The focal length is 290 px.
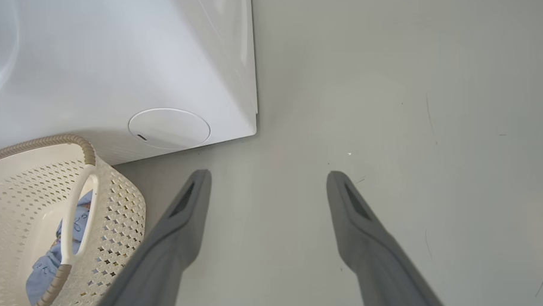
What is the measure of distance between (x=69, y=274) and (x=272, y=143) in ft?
0.930

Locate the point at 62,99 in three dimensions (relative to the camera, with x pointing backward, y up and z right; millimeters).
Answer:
(-319, 61, -240)

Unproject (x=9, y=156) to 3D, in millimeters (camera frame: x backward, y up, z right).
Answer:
(-400, -6, -379)

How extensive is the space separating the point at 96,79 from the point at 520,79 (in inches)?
20.11

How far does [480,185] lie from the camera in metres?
0.339

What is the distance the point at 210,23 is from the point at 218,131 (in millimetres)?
163

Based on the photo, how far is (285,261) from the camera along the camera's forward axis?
1.194 feet

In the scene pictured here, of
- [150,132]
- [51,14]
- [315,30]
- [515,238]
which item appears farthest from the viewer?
[315,30]

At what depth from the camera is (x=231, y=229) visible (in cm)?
40.1

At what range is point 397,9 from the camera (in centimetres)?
47.5

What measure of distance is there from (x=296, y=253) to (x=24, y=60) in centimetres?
35.5

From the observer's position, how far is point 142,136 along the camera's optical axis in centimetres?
41.3

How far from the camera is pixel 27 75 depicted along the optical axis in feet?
0.911

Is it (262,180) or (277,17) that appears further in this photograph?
(277,17)

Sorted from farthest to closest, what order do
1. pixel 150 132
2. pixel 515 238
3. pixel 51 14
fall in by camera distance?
pixel 150 132, pixel 515 238, pixel 51 14

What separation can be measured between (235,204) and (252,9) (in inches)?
15.68

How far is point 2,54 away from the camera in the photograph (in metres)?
0.263

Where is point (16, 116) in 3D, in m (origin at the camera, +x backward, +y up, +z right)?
(-0.339, 0.044, -0.316)

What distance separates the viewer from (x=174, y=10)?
0.232 metres

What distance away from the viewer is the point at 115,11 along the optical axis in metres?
0.225

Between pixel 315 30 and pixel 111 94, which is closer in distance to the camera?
pixel 111 94

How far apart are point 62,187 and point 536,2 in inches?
31.00
